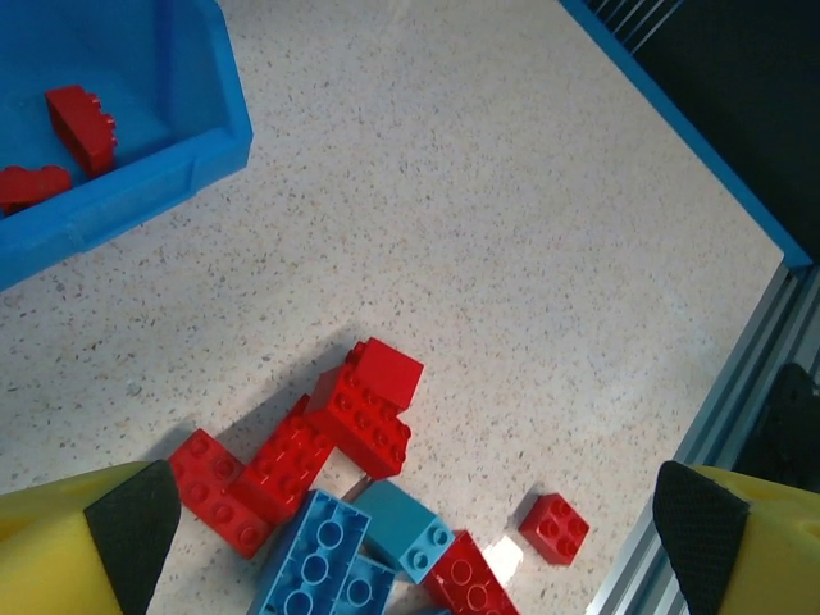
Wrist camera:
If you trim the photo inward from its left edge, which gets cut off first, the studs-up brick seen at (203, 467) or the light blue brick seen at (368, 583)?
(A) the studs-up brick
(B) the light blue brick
A
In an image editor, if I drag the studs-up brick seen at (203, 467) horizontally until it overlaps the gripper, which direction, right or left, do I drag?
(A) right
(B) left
A
